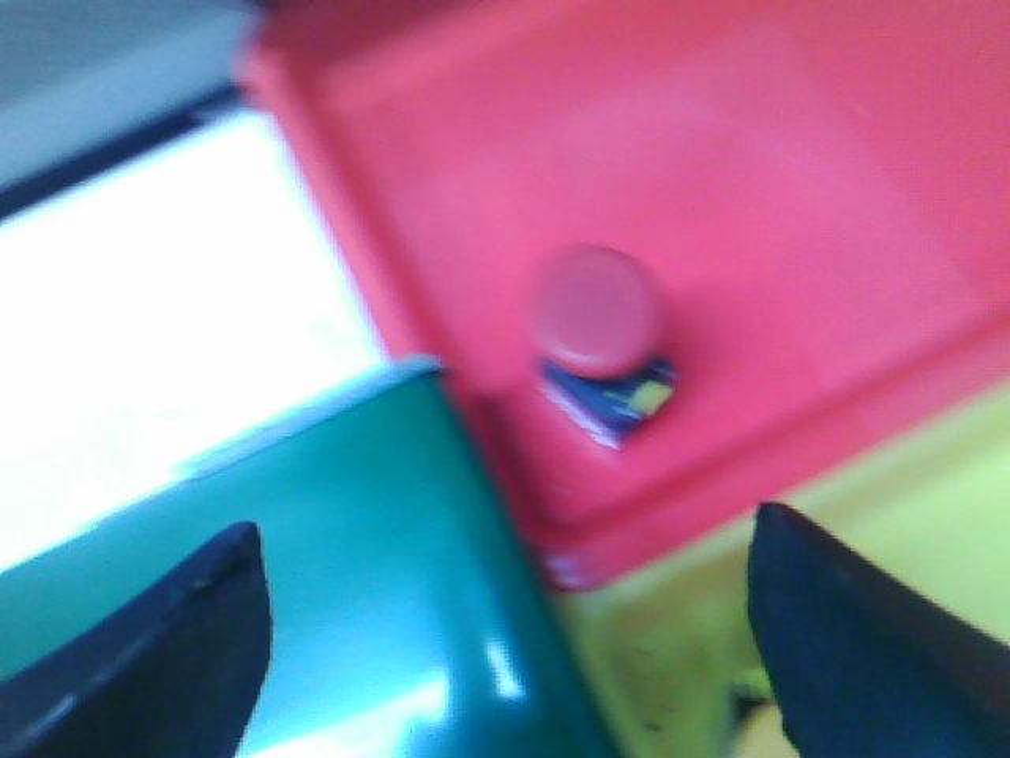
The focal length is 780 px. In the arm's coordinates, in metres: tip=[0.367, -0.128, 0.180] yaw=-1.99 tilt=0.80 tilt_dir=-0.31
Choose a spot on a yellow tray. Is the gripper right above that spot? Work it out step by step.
Yellow tray: at (660, 638)
Where the gripper would land: (561, 637)
Offset right in the picture ≈ 0.028 m
Offset up in the picture ≈ 0.005 m
Picture right, in the arm's axes = (cos(yaw), sin(yaw)) = (cos(-1.99), sin(-1.99)) = (-0.407, -0.913)
Picture up, in the arm's axes = (-sin(yaw), cos(yaw)) = (0.913, -0.407)
Move = offset right × picture right + offset up × picture up = 0.028 × (-0.407, -0.913) + 0.005 × (0.913, -0.407) = (-0.007, -0.028) m
Target = tip + move = (0.367, -0.128) + (-0.007, -0.028) = (0.360, -0.156) m
Length of the move = √((-0.007)² + (-0.028)²) = 0.029 m
Lined up (within 0.02 m)? 0.029 ≥ 0.02, so no
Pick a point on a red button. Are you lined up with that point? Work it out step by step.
Red button: at (597, 307)
Where the gripper would land: (561, 637)
Offset right in the picture ≈ 0.015 m
Offset up in the picture ≈ 0.083 m
Picture right, in the arm's axes = (cos(yaw), sin(yaw)) = (cos(-1.99), sin(-1.99)) = (-0.407, -0.913)
Picture up, in the arm's axes = (-sin(yaw), cos(yaw)) = (0.913, -0.407)
Move = offset right × picture right + offset up × picture up = 0.015 × (-0.407, -0.913) + 0.083 × (0.913, -0.407) = (0.070, -0.047) m
Target = tip + move = (0.367, -0.128) + (0.070, -0.047) = (0.437, -0.175) m
Length of the move = √(0.070² + (-0.047)²) = 0.084 m
Lined up (within 0.02 m)? 0.084 ≥ 0.02, so no
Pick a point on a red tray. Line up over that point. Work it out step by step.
Red tray: at (797, 158)
Where the gripper would land: (561, 637)
Offset right in the picture ≈ 0.099 m
Offset up in the picture ≈ 0.182 m
Picture right, in the arm's axes = (cos(yaw), sin(yaw)) = (cos(-1.99), sin(-1.99)) = (-0.407, -0.913)
Picture up, in the arm's axes = (-sin(yaw), cos(yaw)) = (0.913, -0.407)
Move = offset right × picture right + offset up × picture up = 0.099 × (-0.407, -0.913) + 0.182 × (0.913, -0.407) = (0.126, -0.164) m
Target = tip + move = (0.367, -0.128) + (0.126, -0.164) = (0.493, -0.292) m
Length of the move = √(0.126² + (-0.164)²) = 0.207 m
Already lined up (within 0.02 m)? 0.207 ≥ 0.02, so no
